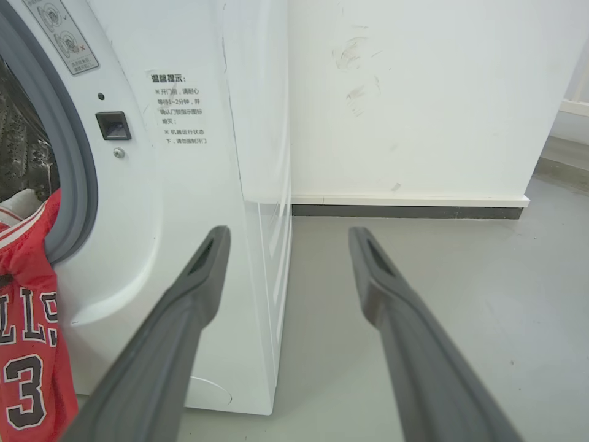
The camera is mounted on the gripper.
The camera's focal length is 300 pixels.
how far is pixel (x=511, y=269) from pixel (x=75, y=172) in real life
Give it in inches. A rough figure will do. Leave out the unit. Answer: 35
Find the distance between pixel (x=315, y=61) and the camera. Give it in inches. A rough figure will do. Leave out the unit. Answer: 28
Compute the norm of the vector from pixel (x=315, y=61) to pixel (x=202, y=203). Give it in inches. A rough figure will do. Leave out the unit. Answer: 24
Camera distance of pixel (x=242, y=395)? Give it in inches. A rough figure will do. Leave out the unit. Answer: 17
How far is pixel (x=242, y=395) located from pixel (x=564, y=341)? Give it in inches. A rough figure will do. Leave out the unit. Answer: 25
